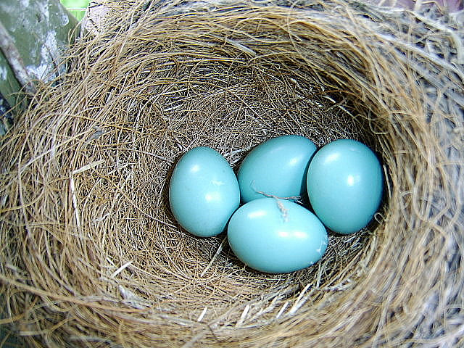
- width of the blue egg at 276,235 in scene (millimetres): 21
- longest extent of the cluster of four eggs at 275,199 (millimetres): 61
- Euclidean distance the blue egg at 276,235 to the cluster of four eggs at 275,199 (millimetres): 14
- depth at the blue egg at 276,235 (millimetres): 165
